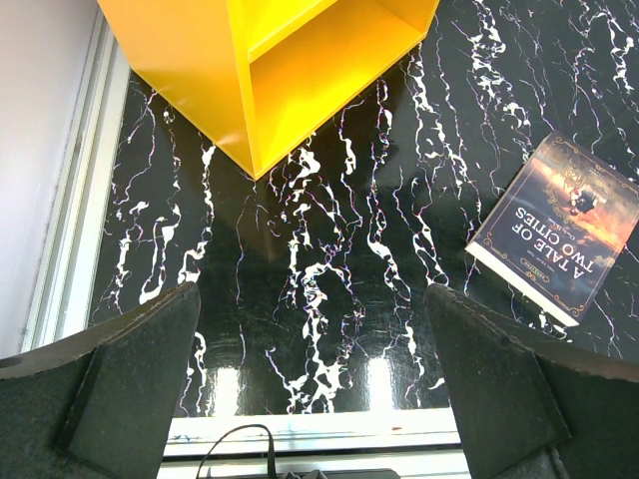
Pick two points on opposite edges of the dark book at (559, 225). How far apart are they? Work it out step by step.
True size ≈ 14.6 cm
Edge pixels: (508, 189), (612, 263)
Size in pixels = √((612 - 508)² + (263 - 189)²) = 128 px
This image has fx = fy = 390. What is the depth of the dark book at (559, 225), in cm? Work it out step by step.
Depth = focal length × true size / size in pixels = 390 × 14.6 / 128 = 44.5 cm
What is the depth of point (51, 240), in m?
0.436
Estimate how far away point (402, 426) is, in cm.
39.5
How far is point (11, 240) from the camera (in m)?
0.399
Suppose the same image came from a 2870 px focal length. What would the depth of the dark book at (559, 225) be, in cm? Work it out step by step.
Depth = focal length × true size / size in pixels = 2870 × 14.6 / 128 = 327.4 cm
